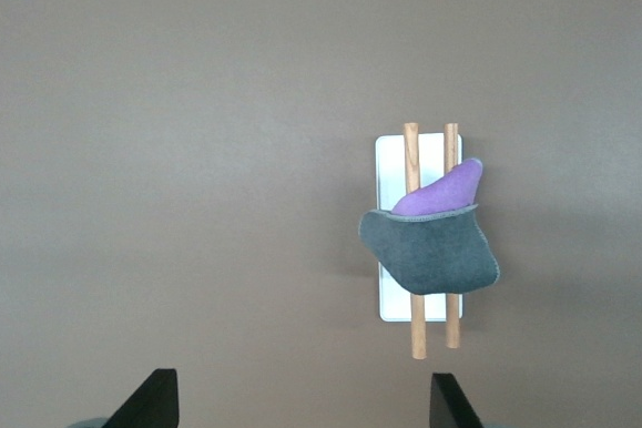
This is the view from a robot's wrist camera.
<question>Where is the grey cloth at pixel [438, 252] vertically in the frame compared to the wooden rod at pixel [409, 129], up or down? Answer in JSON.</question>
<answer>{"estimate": "down"}</answer>
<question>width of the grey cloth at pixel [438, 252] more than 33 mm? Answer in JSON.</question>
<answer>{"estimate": true}</answer>
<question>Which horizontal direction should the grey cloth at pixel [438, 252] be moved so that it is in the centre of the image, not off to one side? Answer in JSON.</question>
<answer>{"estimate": "left"}</answer>
